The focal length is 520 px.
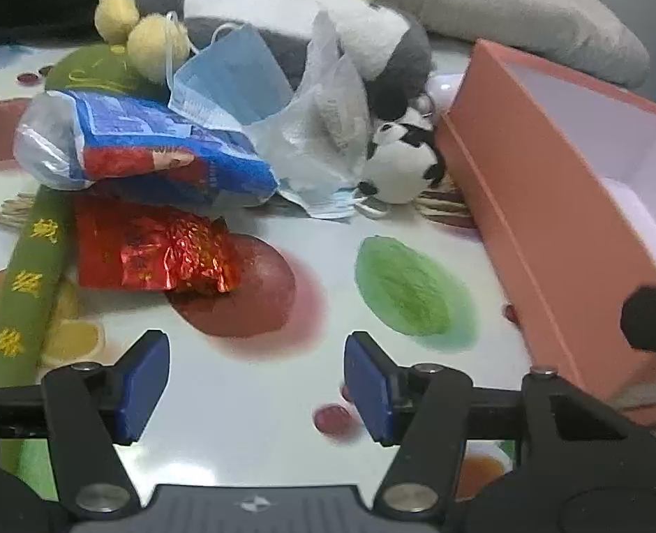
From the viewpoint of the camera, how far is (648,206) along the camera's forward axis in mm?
575

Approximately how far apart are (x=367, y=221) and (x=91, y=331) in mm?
223

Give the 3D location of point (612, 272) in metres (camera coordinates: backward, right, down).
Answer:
(-0.287, 0.175, 0.007)

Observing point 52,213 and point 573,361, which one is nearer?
point 52,213

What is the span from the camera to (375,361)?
0.121 m

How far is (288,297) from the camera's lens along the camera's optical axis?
0.324m

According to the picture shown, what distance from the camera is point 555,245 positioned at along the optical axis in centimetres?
34.3

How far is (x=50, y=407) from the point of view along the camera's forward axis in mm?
80

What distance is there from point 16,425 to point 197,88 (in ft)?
0.954

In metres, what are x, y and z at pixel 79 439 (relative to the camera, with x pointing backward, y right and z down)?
(-0.072, -0.038, 0.028)

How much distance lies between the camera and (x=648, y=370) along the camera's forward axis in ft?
0.840

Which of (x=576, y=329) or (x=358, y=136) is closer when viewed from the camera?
(x=576, y=329)

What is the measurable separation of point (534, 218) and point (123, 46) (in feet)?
1.149

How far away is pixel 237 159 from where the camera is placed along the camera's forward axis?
31.0 centimetres

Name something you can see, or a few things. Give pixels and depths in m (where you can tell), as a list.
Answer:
- open salmon box (572, 229): 0.327 m
- grey-white penguin plush (329, 19)
- red foil packet (155, 254): 0.285 m
- blue face mask (230, 80): 0.342 m
- small panda plush (398, 160): 0.386 m
- blue snack pack (147, 146): 0.258 m

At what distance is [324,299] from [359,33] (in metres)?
0.248

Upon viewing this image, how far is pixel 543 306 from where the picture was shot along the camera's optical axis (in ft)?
1.136

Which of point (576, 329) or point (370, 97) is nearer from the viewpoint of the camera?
point (576, 329)
